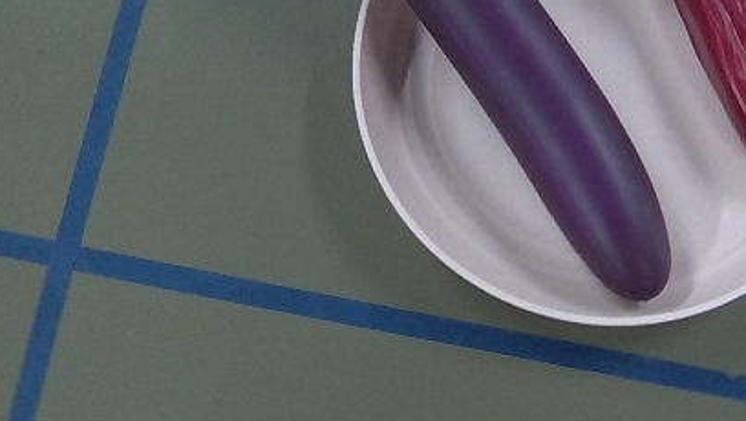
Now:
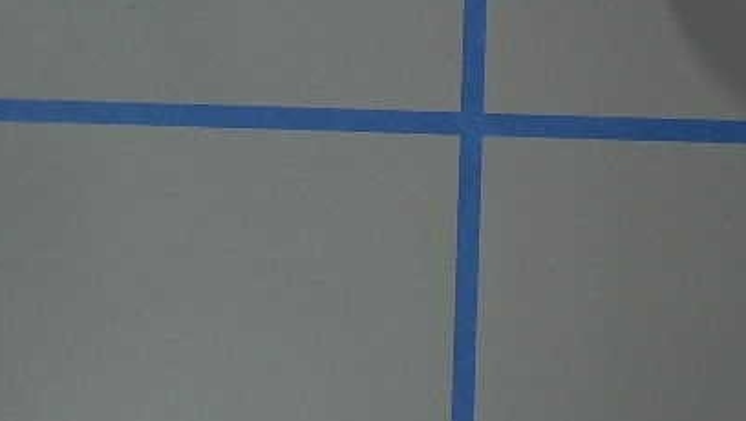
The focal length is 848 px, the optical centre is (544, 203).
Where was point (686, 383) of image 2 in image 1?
out of view
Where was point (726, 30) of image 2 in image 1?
[361, 201]
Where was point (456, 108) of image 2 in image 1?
[50, 235]
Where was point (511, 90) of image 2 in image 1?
[116, 226]
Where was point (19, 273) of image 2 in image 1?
out of view
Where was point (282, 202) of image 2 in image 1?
out of view
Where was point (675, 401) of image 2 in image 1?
out of view
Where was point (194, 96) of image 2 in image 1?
out of view
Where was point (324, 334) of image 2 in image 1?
out of view
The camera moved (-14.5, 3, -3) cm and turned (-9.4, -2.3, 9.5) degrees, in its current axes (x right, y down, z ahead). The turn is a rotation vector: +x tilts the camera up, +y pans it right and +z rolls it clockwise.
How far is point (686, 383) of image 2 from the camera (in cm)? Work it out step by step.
In image 1: out of view, so can't triangulate
Depth by eye ≈ 38.0 cm
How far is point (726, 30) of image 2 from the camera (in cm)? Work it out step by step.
In image 1: (361, 201)
Lens distortion: small
Without the rotation = (361, 201) rotated by (9.4, 2.3, -9.5) degrees = (385, 90)
Parallax in x = 385 - 726 = -341 px
Pixels from centre = 385 - 544 = -159 px
Depth = (focal length * move right - pixels from centre * move ahead) / parallax = (848 * (-14.5) - (-159) * (-3)) / (-341) = (-12296 - 477) / (-341) = -12773 / (-341) = 37.5 cm
